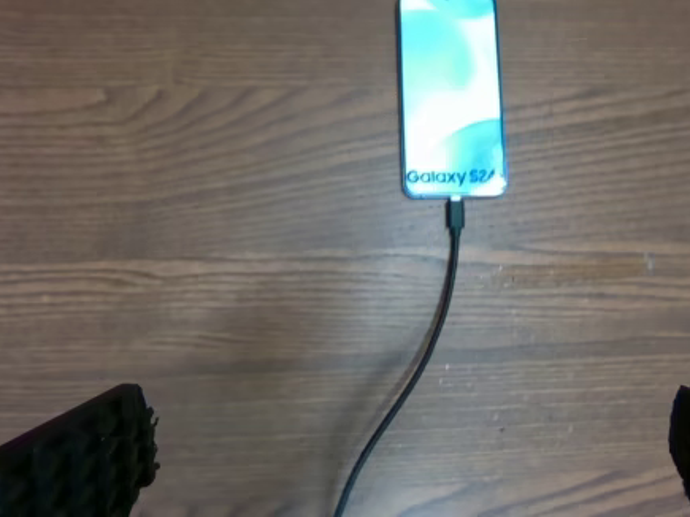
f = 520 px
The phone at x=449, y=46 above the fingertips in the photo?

Yes

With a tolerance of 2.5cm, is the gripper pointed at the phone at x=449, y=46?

No

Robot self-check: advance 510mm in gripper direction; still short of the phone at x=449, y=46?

No

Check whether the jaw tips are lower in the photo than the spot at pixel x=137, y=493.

No

